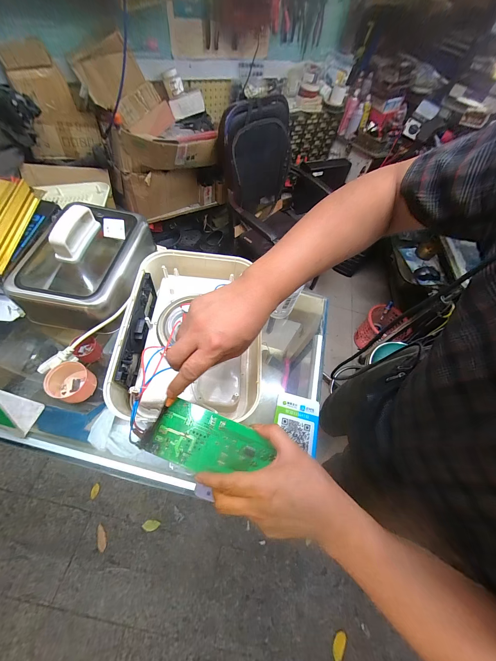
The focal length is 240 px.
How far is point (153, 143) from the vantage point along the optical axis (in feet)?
3.090

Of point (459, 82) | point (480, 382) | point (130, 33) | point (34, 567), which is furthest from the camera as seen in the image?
point (459, 82)

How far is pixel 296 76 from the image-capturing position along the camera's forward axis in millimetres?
1409

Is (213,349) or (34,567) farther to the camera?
(34,567)

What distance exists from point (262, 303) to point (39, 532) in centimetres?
156.2

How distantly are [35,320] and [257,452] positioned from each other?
1.747 ft

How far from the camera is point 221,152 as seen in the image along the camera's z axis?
3.801 feet

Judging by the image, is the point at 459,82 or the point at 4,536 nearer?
the point at 4,536

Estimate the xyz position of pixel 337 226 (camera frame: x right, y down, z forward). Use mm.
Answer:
(116, -135, 311)

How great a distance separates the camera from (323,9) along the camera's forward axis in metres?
1.275

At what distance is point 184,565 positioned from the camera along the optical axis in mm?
1085

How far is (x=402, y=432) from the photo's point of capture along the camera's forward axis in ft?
1.183

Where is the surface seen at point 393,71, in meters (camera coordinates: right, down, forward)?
(0.826, -1.471, 1.367)

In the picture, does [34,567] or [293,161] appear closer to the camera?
[34,567]

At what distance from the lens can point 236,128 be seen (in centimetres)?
108.2

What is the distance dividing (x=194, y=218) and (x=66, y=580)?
72.77 inches

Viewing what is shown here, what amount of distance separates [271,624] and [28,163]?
206.4cm

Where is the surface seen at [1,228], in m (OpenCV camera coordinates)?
(-0.512, -0.212, 0.500)

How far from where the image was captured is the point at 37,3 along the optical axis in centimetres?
74.4

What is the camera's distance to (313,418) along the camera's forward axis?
1.593 feet

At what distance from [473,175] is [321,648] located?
170.3 cm

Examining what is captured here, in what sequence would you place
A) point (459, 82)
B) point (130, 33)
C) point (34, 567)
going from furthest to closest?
point (459, 82) → point (34, 567) → point (130, 33)

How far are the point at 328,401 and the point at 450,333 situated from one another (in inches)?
27.94
